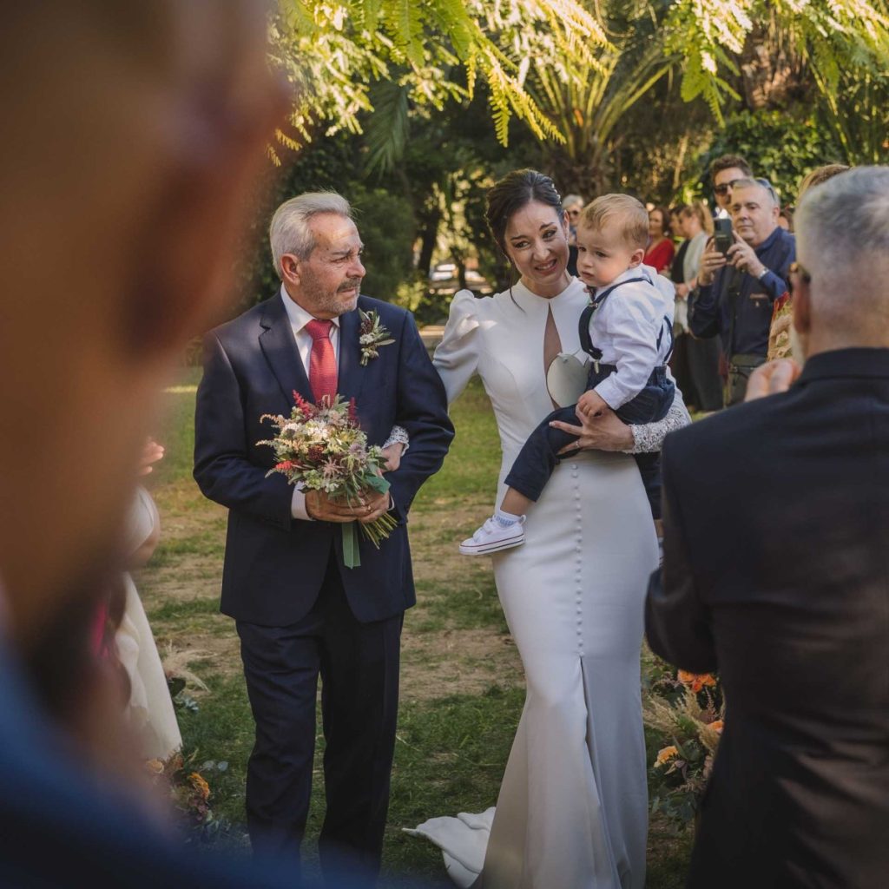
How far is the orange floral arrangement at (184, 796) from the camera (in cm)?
380.3
